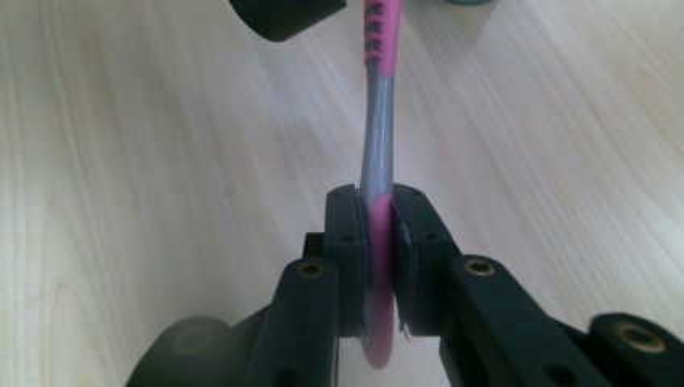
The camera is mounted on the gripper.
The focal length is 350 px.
I want to know how far the toothbrush located at (376, 152) is from the camera. Use cm.
8.1

Looking at this photo, what's the depth of the table located at (121, 162)? Use cm.
17.6

Work out which of the spot at pixel (21, 73) and the spot at pixel (252, 297) is closer to the camera.
spot at pixel (252, 297)

how far away is the spot at pixel (550, 45) from the camera in this shot
Use cm.
23.0

Checking: how far is the spot at pixel (110, 149) from my camera right now? Use cm.
17.8

What is the distance between the table located at (121, 162) and the toothbrush located at (376, 152), measured point to point? Use cm.
15.2

The spot at pixel (73, 284) — depth? Use cm.
15.5

